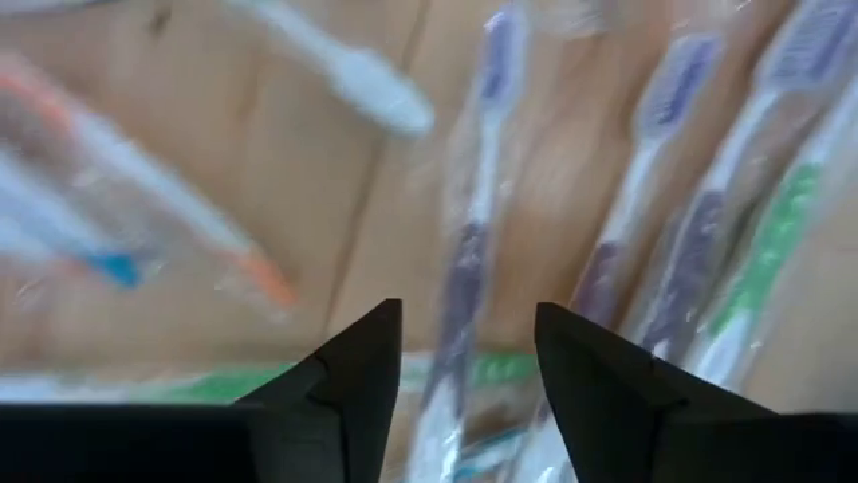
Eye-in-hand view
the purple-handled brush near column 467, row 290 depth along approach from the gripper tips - 0.035 m
